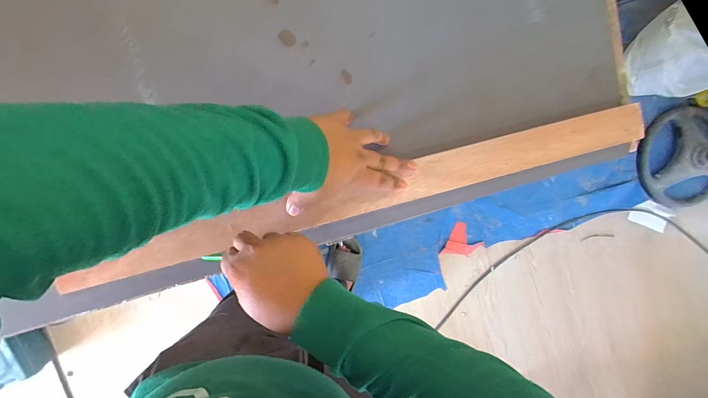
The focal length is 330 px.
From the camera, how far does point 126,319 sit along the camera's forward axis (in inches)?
45.77

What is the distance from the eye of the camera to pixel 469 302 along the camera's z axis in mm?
1334

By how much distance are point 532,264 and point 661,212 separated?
2.229 ft

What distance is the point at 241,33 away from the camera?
0.414 meters

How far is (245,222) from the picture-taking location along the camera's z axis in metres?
0.410

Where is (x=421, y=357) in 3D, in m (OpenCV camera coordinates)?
(0.056, 0.131, 0.275)

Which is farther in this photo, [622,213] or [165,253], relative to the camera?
[622,213]

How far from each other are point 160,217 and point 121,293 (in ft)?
1.034

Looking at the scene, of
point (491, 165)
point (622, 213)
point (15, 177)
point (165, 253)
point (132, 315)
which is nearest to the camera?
point (15, 177)

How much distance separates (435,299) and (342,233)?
3.152 feet

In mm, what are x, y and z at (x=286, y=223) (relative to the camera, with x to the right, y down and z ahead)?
(-86, 31, 418)

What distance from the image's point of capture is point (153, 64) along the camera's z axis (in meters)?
0.402

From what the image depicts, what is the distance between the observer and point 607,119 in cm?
46.5

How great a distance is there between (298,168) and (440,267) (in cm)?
112.6

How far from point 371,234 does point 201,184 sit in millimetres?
1069

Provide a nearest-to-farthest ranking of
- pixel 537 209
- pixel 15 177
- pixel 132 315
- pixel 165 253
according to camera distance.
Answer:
pixel 15 177, pixel 165 253, pixel 132 315, pixel 537 209

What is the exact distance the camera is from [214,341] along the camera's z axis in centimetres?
49.0

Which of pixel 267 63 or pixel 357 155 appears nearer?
pixel 357 155

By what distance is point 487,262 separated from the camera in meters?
1.318

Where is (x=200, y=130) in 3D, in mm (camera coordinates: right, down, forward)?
(-92, -41, 199)

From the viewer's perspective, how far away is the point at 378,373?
0.907 ft

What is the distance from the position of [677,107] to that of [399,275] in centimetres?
131.5
